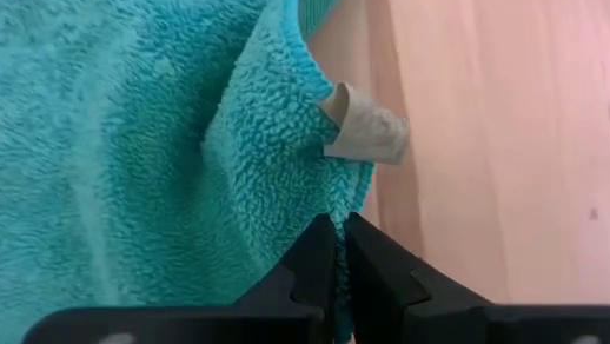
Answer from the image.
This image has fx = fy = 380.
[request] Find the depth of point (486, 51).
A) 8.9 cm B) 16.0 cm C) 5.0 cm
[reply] B
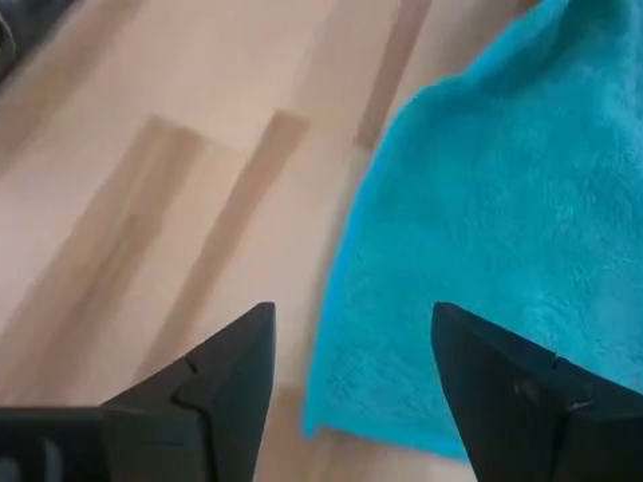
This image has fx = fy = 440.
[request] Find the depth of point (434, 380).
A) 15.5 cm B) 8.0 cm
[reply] A
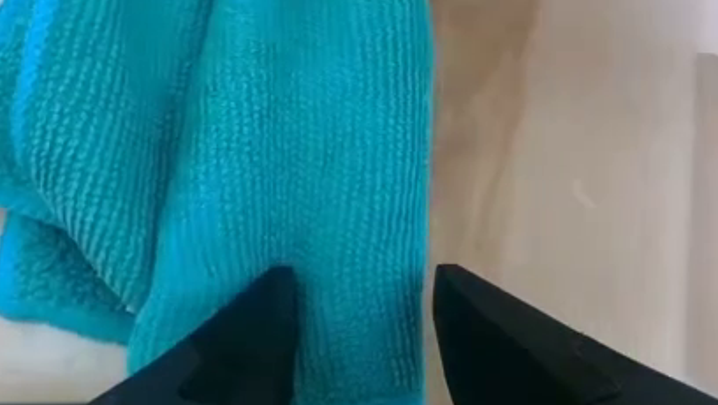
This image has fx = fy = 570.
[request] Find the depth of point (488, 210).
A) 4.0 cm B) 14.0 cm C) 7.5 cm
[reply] B
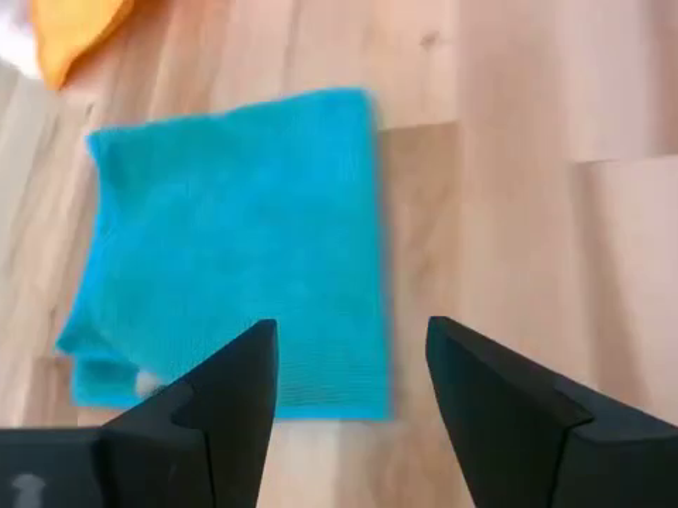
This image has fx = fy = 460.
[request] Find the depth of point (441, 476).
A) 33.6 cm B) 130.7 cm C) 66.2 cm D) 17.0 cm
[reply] D
